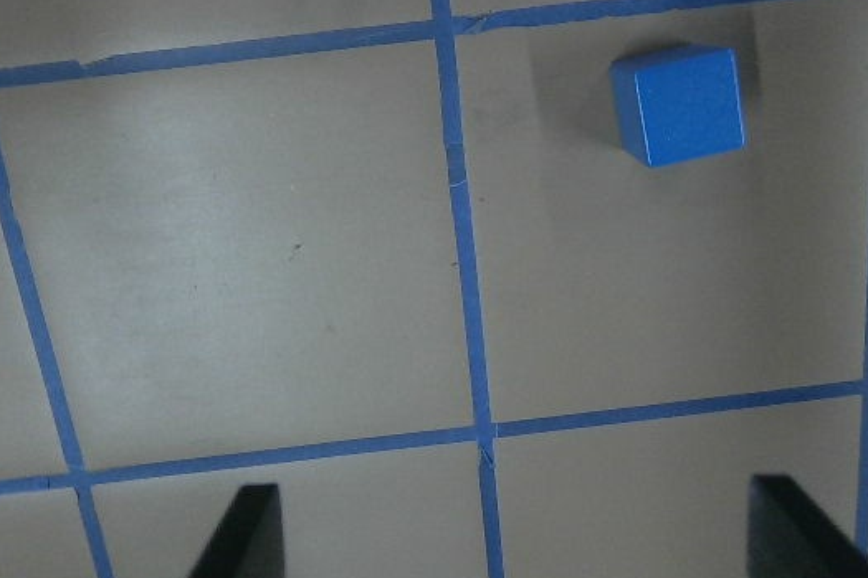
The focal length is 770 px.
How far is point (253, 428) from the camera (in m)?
0.46
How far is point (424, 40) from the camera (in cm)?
40.5
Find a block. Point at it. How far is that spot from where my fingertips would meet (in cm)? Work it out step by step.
Where the fingertips would meet: at (509, 496), depth ≈ 16.0 cm
Block: at (678, 111), depth ≈ 36.9 cm
Ahead = object depth - fingertip depth = 36.9 - 16.0 = 20.9 cm
Right of the fingertips ≈ 9.6 cm
Down from the fingertips ≈ -11.0 cm
Straight-line distance = √(ahead² + right² + down²) = √(20.9² + 9.6² + (-11.0)²) = 25.5 cm
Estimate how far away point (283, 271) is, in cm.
43.4
